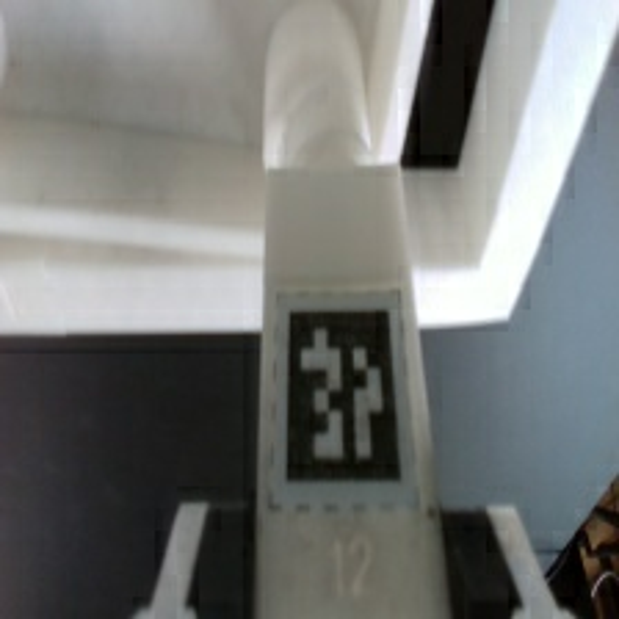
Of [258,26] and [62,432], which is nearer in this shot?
[258,26]

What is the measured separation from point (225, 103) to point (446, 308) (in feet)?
0.306

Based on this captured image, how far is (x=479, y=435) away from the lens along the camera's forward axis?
0.919ft

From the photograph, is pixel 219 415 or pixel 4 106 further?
pixel 219 415

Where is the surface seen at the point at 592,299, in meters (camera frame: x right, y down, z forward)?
(0.142, -0.001, 0.223)

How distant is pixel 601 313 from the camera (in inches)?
8.99

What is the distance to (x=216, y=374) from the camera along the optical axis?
0.234 meters

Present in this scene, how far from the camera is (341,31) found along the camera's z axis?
0.411ft

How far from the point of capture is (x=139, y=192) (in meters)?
0.151

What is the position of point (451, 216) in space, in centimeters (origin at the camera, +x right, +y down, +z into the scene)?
(5.2, -1.9, 16.6)

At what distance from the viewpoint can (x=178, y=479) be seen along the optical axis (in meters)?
0.284

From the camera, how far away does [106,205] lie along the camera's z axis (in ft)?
0.480

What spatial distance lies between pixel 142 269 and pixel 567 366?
0.746ft

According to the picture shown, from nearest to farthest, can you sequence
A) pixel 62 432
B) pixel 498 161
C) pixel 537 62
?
pixel 537 62 < pixel 498 161 < pixel 62 432

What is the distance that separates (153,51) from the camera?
0.477 feet

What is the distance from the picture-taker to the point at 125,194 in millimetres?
150

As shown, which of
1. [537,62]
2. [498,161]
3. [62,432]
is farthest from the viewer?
[62,432]

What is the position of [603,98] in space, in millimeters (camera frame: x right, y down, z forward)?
(110, -44, 166)

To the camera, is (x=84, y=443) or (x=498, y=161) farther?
(x=84, y=443)

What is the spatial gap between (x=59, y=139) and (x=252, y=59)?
0.070 meters

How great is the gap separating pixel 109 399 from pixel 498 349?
8.37 inches

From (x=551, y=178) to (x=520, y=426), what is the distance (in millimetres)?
161

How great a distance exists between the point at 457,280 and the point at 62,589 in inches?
13.84
